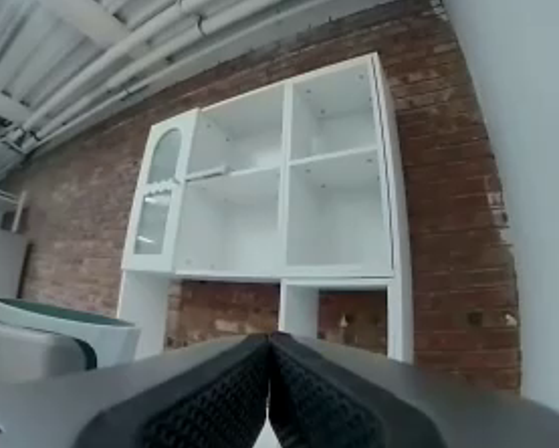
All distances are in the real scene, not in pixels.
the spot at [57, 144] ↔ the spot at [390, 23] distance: 127.5 inches
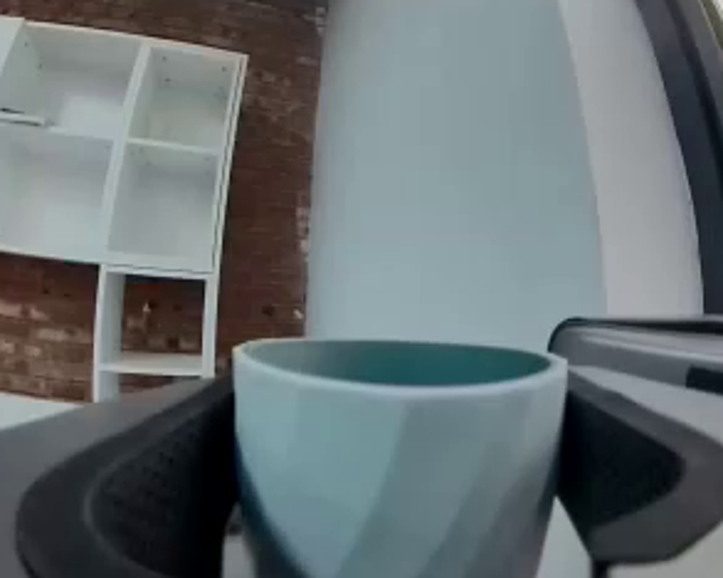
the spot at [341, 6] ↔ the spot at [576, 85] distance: 48.1 inches
